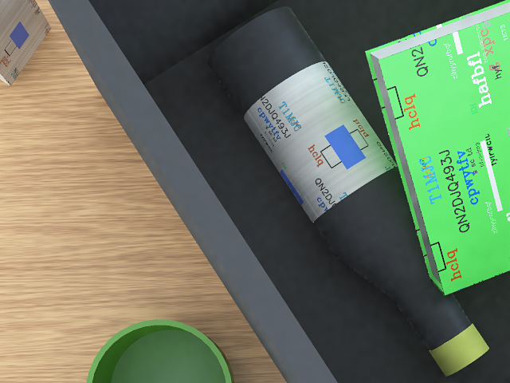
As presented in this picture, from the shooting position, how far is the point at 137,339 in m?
0.68

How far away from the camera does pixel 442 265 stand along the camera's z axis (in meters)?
0.61

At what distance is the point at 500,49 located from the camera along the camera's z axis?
0.58 metres

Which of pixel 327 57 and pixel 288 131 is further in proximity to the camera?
pixel 327 57

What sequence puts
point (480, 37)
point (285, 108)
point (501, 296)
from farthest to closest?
point (501, 296)
point (285, 108)
point (480, 37)

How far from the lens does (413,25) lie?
0.71 meters

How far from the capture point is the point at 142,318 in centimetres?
68.6

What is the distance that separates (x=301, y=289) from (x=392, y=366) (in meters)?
0.07

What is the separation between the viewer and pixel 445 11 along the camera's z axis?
712 millimetres

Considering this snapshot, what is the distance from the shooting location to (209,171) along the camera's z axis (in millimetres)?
695

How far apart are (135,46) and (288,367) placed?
0.24m

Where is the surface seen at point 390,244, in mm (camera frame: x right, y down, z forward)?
(76, 30, 633)

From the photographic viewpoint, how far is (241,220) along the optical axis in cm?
69.1

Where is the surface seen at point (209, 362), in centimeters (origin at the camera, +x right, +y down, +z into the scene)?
(-2.7, 10.3, 67.8)

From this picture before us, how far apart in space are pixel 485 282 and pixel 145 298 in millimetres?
208

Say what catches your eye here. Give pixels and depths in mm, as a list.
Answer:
- bottle [339, 173]: 635 mm

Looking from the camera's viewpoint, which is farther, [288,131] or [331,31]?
[331,31]

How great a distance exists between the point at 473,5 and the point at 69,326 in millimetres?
322
